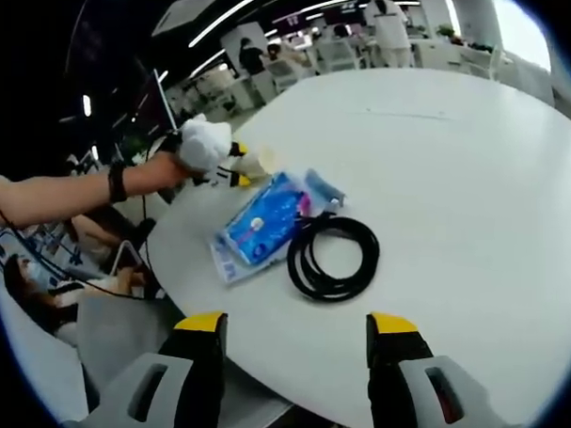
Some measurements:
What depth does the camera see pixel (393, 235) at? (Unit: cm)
21.9 cm.

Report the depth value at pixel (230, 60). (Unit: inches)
135.9 in.

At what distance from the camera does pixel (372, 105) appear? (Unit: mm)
453 mm.

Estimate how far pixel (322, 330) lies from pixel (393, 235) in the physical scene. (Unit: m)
0.141 m.

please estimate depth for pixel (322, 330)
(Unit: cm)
18.4 cm.

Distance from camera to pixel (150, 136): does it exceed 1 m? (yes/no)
No.

